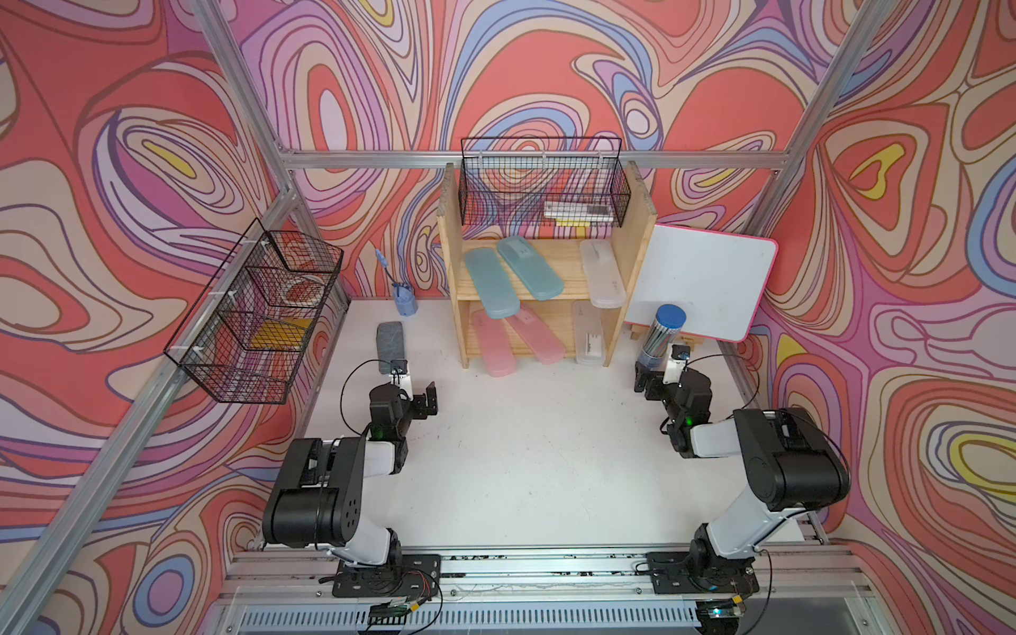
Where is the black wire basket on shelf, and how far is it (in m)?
(544, 181), 0.982 m
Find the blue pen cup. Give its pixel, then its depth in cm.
(407, 304), 114.4 cm
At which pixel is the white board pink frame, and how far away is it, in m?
(718, 279), 1.039 m
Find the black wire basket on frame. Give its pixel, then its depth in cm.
(243, 342), 75.1 cm
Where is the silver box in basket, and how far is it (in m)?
(563, 209), 0.824 m
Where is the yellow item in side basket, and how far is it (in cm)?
(288, 333), 72.6 cm
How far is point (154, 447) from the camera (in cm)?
60.5
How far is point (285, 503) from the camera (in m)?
0.457
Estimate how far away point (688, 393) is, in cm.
75.8
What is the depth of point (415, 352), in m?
1.099
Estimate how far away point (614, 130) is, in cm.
89.7
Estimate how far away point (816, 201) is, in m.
0.849
